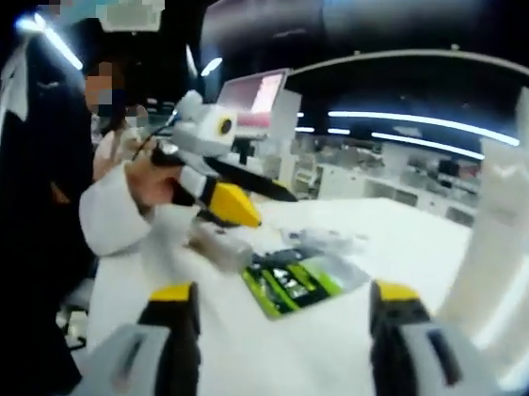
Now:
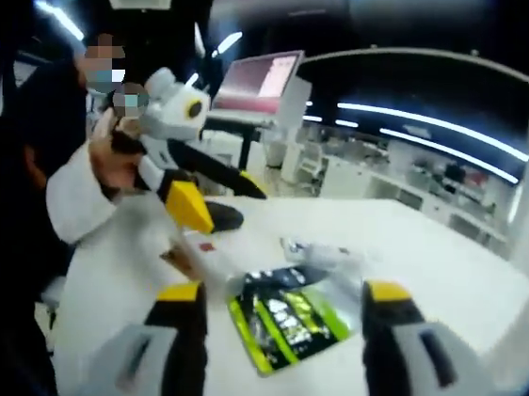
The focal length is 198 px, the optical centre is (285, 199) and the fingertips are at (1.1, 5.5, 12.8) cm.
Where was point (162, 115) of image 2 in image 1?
[197, 132]
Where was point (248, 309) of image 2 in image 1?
[257, 275]
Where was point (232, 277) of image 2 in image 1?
[242, 256]
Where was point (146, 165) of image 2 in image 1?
[187, 174]
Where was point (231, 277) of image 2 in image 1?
[242, 257]
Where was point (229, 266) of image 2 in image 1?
[240, 250]
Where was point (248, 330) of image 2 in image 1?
[258, 289]
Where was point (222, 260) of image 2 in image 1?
[234, 246]
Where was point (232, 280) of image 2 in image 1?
[242, 258]
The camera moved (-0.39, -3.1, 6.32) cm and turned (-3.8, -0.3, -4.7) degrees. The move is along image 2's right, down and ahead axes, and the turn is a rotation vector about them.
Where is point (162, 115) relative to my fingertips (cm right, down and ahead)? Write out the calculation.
In image 1: (197, 132)
Lens distortion: too large to triangulate
Depth by eye ≈ 16.8 cm
Right of the camera ≈ -13.3 cm
Down from the camera ≈ -9.1 cm
Offset = (right, down, depth) - fingertips = (-13.3, -9.1, 16.8) - (1.1, 5.5, 12.8) = (-14.4, -14.6, 4.0) cm
Between the fingers? no
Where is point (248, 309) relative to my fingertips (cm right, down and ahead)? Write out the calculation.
In image 1: (257, 275)
Lens distortion: too large to triangulate
Depth by eye ≈ 16.2 cm
Right of the camera ≈ -3.4 cm
Down from the camera ≈ 10.4 cm
Offset = (right, down, depth) - fingertips = (-3.4, 10.4, 16.2) - (1.1, 5.5, 12.8) = (-4.5, 4.9, 3.4) cm
Between the fingers? no
